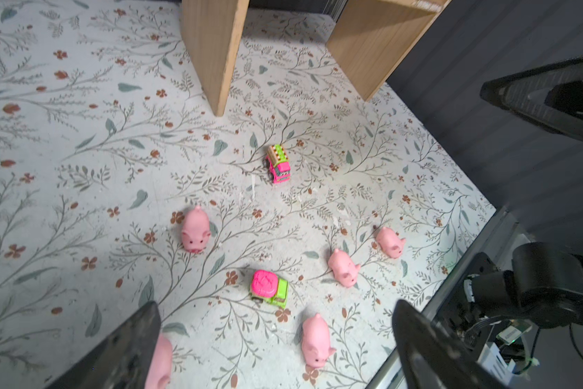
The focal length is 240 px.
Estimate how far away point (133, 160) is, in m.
0.307
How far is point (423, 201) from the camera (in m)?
0.478
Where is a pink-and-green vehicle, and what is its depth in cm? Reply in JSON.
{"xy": [276, 161], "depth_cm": 35.2}
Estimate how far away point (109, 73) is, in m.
0.358
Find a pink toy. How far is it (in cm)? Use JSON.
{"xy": [390, 243], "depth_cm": 36.7}
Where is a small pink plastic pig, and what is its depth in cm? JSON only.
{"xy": [316, 346], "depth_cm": 25.4}
